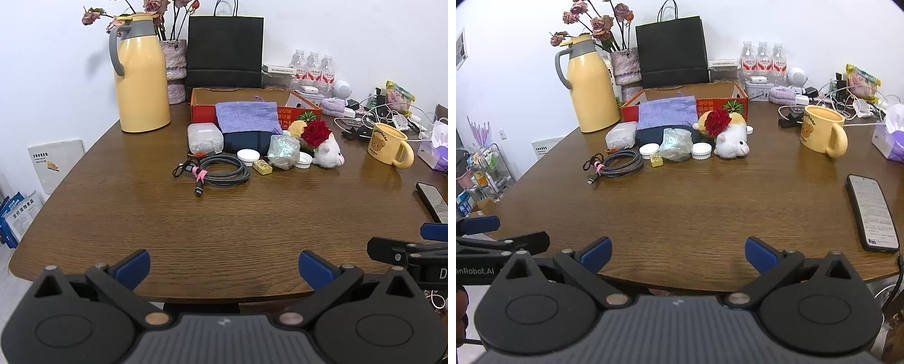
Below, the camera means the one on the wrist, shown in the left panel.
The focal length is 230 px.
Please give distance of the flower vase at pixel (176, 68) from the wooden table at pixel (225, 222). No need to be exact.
Just about 62 cm.
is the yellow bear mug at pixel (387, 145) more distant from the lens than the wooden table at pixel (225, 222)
yes
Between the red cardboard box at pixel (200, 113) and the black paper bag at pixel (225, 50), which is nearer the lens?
The red cardboard box sits closer.
